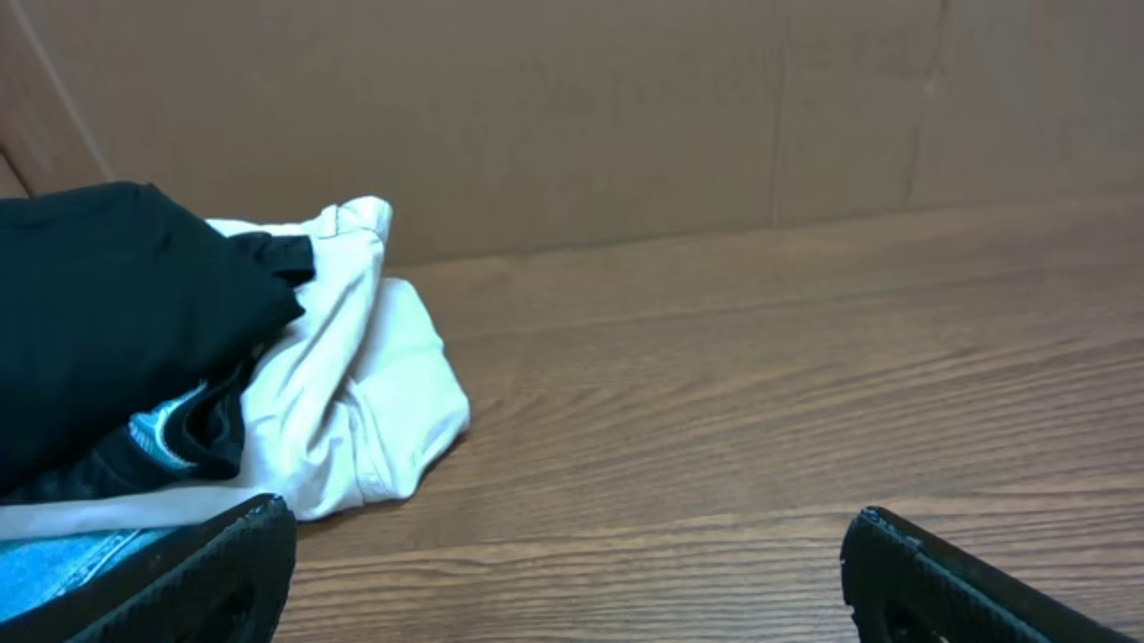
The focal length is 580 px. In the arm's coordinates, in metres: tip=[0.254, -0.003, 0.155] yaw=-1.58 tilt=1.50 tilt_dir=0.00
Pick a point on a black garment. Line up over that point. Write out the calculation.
Black garment: at (145, 306)
Going straight down, the gripper lands: below the image
Gap right in the image ≈ -0.231 m
Gap up in the image ≈ 0.198 m
Image right, in the arm's axes = (cos(yaw), sin(yaw)) = (cos(-1.58), sin(-1.58)) = (-0.009, -1.000)
Image up, in the arm's axes = (-sin(yaw), cos(yaw)) = (1.000, -0.009)
Move = gap right * image right + gap up * image up = -0.231 * (-0.009, -1.000) + 0.198 * (1.000, -0.009) = (0.200, 0.229) m
Target = tip + move = (0.254, -0.003) + (0.200, 0.229) = (0.454, 0.226) m
Distance to move = sqrt(0.200^2 + 0.229^2) = 0.304 m
Lined up before the move (within 0.02 m)? 0.304 >= 0.02, so no
